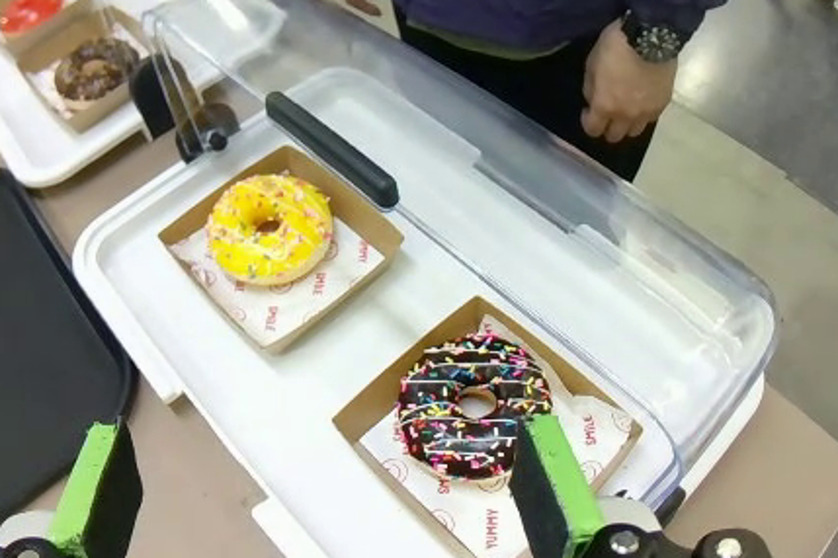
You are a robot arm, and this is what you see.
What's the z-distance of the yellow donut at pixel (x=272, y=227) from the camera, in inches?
20.7 in
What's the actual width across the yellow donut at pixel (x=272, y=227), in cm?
9.1 cm
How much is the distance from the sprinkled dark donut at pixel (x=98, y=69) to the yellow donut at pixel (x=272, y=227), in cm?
29.9 cm
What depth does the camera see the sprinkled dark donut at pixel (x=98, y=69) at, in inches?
26.7 in
